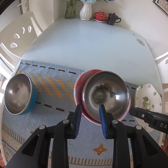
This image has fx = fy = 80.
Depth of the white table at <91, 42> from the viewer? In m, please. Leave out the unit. 0.344
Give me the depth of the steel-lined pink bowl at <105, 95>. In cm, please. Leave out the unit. 19.8
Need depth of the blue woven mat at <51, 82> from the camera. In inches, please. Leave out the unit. 9.6
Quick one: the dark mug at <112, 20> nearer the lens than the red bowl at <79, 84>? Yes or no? No.
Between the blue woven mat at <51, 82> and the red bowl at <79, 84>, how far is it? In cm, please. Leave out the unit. 12.2
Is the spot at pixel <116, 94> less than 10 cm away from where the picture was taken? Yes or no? No.
